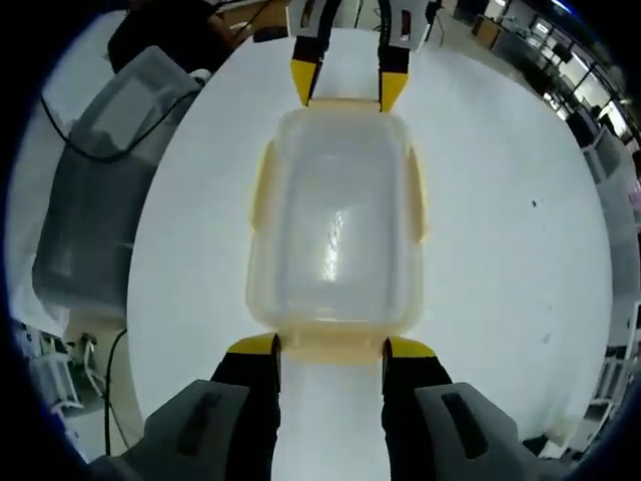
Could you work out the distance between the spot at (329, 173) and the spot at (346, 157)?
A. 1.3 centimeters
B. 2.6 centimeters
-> B. 2.6 centimeters
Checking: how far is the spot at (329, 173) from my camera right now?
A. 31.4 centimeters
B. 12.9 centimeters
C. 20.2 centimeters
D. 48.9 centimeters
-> C. 20.2 centimeters
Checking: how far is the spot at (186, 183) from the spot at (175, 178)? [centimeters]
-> 2.8 centimeters
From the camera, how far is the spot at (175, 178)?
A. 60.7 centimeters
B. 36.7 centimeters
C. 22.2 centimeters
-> C. 22.2 centimeters
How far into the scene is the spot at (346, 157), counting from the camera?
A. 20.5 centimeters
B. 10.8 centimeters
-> A. 20.5 centimeters
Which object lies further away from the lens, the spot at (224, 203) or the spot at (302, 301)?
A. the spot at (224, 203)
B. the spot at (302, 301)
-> A. the spot at (224, 203)
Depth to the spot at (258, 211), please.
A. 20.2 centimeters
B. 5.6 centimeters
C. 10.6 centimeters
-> A. 20.2 centimeters
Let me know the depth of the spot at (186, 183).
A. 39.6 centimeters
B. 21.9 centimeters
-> B. 21.9 centimeters
